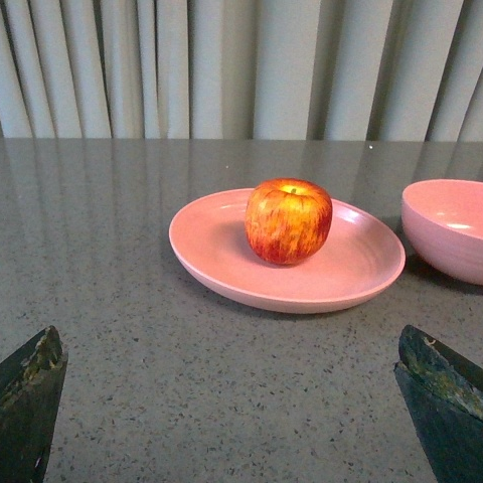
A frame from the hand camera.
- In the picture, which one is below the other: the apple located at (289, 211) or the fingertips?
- The fingertips appear below the apple located at (289, 211) in the picture.
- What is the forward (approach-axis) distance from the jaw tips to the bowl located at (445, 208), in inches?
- The bowl located at (445, 208) is 10.8 in ahead.
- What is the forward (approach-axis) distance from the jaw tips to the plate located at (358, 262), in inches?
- The plate located at (358, 262) is 8.4 in ahead.
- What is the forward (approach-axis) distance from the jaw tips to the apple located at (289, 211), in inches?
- The apple located at (289, 211) is 7.7 in ahead.
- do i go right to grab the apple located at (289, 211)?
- yes
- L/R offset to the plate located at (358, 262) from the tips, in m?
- Something like 0.138 m right.
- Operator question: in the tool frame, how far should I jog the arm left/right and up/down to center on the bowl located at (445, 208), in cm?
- The alignment correction needed for the bowl located at (445, 208) in gripper coordinates is 24.1 cm right and 9.1 cm down.
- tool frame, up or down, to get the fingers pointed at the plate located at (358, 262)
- It's down.
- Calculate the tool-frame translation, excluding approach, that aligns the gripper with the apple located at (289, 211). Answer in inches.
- Move the gripper 2.7 in right and 2.3 in down.
